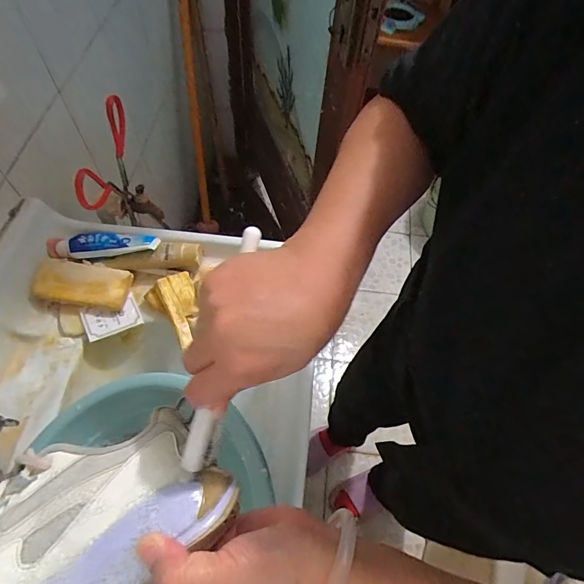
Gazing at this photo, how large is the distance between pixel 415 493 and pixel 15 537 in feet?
2.14

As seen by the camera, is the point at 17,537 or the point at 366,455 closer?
the point at 17,537

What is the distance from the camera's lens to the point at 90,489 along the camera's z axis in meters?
0.24

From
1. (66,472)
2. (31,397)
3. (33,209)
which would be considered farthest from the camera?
(33,209)

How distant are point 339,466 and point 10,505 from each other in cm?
110.0

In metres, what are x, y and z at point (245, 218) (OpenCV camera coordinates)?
(-0.177, -0.280, 1.506)

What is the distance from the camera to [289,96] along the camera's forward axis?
3.595 ft

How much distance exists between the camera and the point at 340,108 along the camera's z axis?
2.518 feet

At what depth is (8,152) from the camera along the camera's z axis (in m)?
0.54

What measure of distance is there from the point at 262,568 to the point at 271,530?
2.5 cm

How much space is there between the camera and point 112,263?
61.9 centimetres

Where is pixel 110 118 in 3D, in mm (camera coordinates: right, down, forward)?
(-271, -259, 593)

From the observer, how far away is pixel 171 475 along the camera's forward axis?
259 mm

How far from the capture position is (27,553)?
8.85 inches

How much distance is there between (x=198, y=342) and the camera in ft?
0.79

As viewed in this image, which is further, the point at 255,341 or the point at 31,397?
the point at 31,397

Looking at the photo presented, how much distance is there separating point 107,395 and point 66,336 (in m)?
0.15

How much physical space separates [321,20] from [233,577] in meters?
1.26

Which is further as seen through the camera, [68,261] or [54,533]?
[68,261]

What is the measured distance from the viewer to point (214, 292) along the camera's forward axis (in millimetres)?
233

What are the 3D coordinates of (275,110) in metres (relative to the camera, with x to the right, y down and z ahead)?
(-0.048, -0.523, 1.142)

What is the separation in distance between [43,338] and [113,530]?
1.452 ft

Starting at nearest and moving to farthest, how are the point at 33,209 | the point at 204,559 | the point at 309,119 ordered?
the point at 204,559 → the point at 33,209 → the point at 309,119
